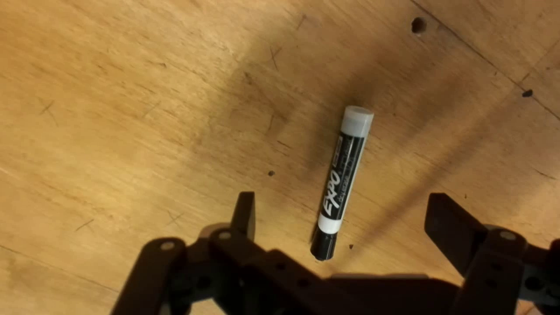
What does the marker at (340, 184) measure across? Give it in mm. 18
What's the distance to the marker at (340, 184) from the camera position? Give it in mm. 210
